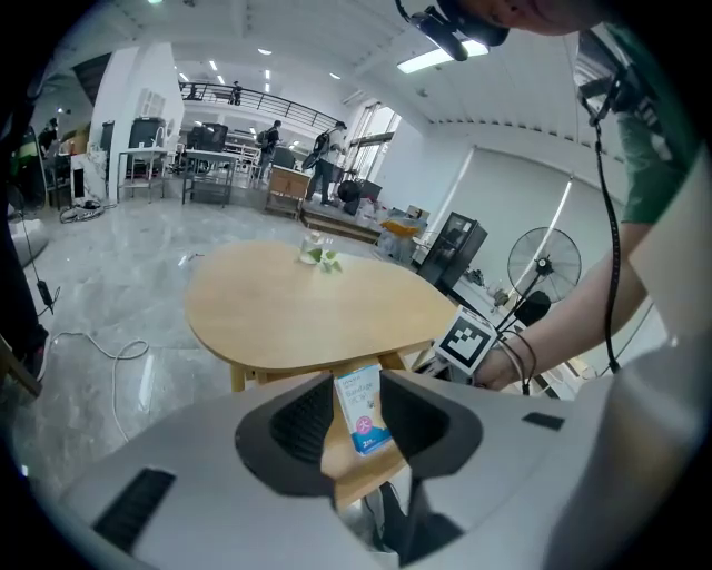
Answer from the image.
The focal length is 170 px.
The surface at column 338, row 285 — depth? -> 0.51 m
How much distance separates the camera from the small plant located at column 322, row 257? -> 0.57 m
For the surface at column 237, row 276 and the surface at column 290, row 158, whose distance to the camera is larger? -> the surface at column 290, row 158
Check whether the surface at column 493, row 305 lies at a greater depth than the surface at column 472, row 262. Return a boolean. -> false
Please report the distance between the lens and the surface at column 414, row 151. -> 3.12 m
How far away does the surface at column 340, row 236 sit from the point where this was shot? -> 2.90 m
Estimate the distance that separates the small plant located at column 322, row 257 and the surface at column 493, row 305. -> 2.47 m
